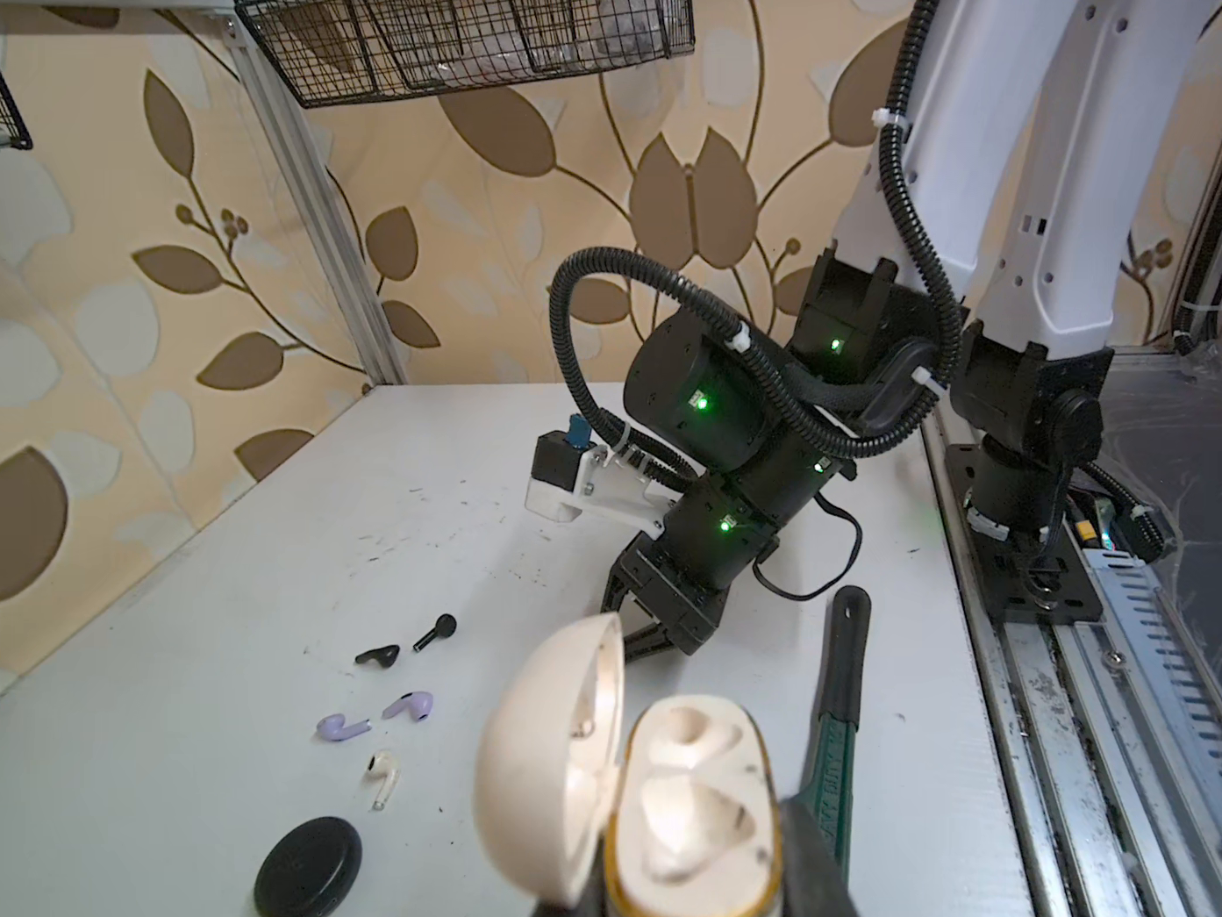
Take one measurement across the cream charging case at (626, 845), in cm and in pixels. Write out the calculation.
Physical size ≈ 3.2 cm
Edge pixels: (550, 903), (763, 743)
Size in the image = √((763 − 550)² + (903 − 743)²) = 266 px
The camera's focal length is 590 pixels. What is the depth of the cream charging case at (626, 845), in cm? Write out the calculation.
Distance from the camera = focal length × physical size / size in the image = 590 × 3.2 / 266 = 7.1 cm
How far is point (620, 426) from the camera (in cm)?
35.7
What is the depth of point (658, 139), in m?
0.646
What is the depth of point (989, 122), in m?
0.268
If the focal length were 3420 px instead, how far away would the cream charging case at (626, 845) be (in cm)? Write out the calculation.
Distance from the camera = focal length × physical size / size in the image = 3420 × 3.2 / 266 = 41.1 cm
